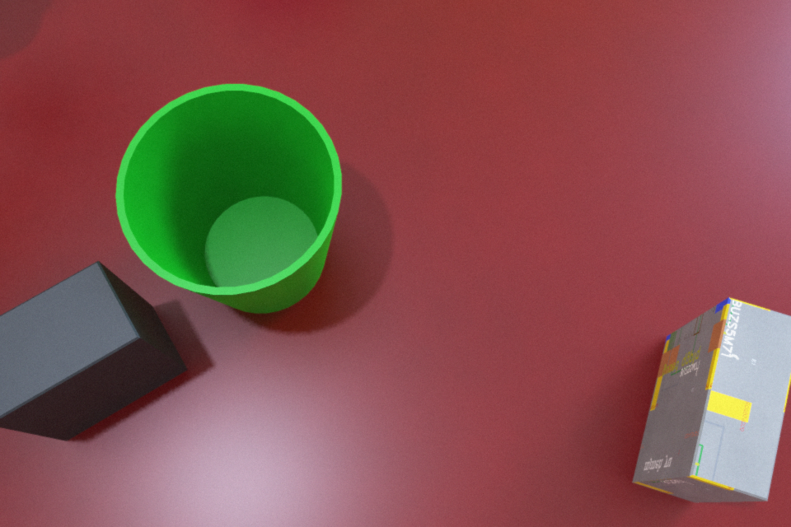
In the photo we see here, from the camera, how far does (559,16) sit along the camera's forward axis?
0.463m

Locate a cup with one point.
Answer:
(232,196)

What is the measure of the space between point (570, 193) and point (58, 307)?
24.9 cm

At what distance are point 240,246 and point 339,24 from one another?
136mm

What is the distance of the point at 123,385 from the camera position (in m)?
0.373

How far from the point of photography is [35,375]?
32.7cm

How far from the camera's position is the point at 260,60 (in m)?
0.455

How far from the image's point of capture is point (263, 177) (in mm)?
412

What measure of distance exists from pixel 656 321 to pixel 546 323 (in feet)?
0.176

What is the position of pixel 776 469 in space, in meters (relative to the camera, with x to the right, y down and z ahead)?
(0.177, 0.096, 0.397)

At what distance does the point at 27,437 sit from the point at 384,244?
0.192 meters

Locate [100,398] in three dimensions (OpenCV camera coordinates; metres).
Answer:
(-0.128, 0.059, 0.372)

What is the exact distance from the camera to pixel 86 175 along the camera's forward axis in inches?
17.19

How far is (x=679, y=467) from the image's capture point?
0.333 metres

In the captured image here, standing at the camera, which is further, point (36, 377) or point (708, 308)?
point (708, 308)

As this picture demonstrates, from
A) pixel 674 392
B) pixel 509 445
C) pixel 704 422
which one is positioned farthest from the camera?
pixel 509 445

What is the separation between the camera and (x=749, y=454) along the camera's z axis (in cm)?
32.0

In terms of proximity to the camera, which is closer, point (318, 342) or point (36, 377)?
point (36, 377)
